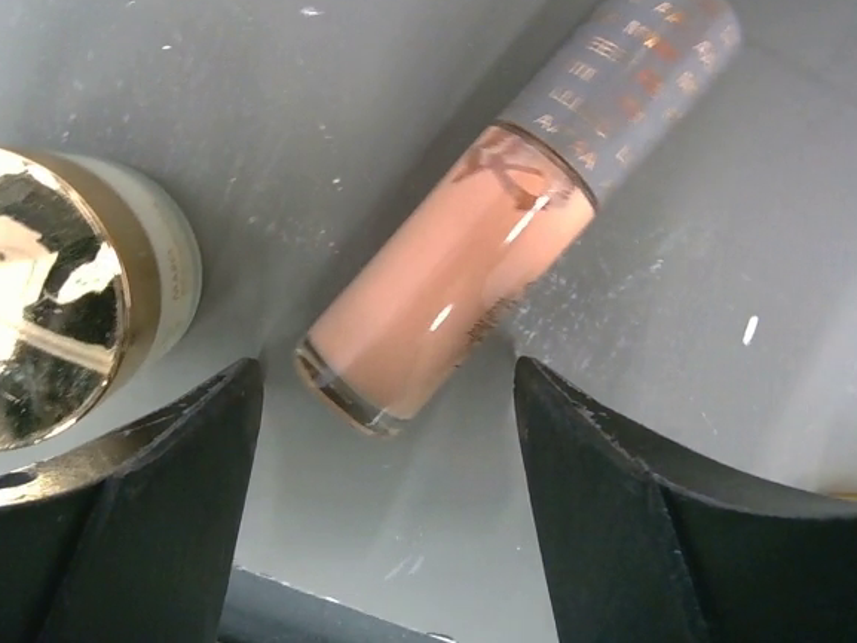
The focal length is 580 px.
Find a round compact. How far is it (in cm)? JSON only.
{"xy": [64, 260], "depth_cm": 10.0}
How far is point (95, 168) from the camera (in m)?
0.118
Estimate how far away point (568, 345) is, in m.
0.157
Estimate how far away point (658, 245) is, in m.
0.154
